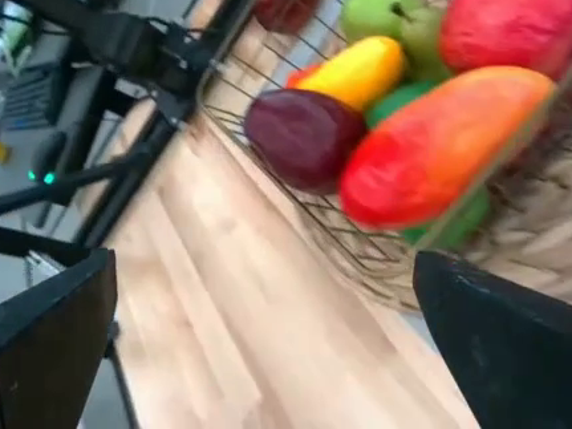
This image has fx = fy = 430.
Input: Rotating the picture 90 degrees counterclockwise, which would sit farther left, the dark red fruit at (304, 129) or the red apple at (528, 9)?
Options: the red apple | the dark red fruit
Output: the red apple
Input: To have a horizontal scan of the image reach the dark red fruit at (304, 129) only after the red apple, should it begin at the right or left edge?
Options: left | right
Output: right
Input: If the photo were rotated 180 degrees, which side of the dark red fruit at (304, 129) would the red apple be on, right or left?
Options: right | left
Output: left
